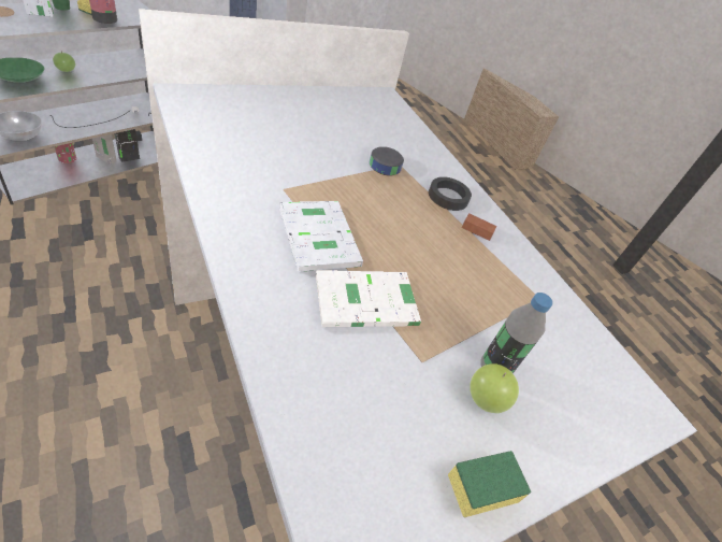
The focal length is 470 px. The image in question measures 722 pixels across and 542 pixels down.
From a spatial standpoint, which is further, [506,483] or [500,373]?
[500,373]

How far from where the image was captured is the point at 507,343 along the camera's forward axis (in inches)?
29.57

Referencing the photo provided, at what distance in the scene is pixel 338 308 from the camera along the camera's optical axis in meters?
0.837

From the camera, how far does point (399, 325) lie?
84.9 centimetres

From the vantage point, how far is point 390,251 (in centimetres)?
98.9

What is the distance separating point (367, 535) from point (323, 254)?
0.494 metres

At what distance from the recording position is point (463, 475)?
2.094 feet

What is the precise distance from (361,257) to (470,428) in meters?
0.381

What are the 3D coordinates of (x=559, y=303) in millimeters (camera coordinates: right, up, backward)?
(424, -71, -981)

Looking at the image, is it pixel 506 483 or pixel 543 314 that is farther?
pixel 543 314

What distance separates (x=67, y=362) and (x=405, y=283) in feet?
4.392

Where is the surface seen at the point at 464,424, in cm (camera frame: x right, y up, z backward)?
(16.6, -24.4, -74.0)

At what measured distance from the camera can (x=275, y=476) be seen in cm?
63.4

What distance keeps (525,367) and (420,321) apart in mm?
211

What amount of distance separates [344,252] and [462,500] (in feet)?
1.613

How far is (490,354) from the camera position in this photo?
79.6 centimetres

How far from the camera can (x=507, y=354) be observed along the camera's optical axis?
2.499ft

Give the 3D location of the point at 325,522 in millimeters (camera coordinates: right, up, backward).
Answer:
(-45, -322, -606)

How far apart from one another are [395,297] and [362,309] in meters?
0.075

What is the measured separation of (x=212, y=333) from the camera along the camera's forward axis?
1.839m
